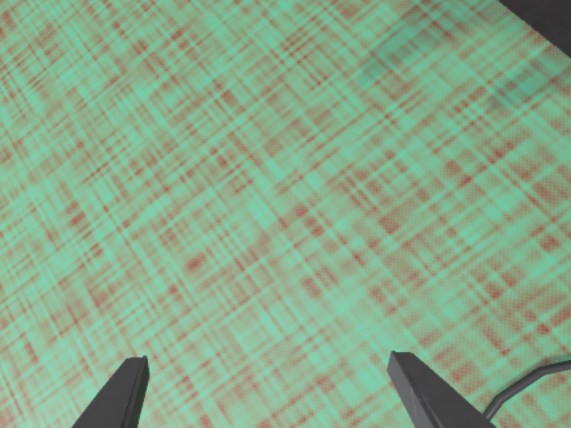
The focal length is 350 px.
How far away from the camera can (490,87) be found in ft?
0.671

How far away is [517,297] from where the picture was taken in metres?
0.184

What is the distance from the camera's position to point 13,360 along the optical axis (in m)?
0.190

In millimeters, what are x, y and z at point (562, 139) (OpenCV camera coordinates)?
(133, -36, 197)

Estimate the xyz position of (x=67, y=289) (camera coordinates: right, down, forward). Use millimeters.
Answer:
(-133, 46, 197)

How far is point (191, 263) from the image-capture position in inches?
7.70

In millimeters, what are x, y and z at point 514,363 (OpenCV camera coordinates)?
(102, 69, 179)

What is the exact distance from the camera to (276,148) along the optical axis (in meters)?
0.205

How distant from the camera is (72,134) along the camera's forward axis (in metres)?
0.216

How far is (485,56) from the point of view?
0.208 m

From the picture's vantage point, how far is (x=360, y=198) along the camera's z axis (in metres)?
0.197

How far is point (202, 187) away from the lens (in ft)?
0.669

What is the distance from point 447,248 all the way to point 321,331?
2.96 inches
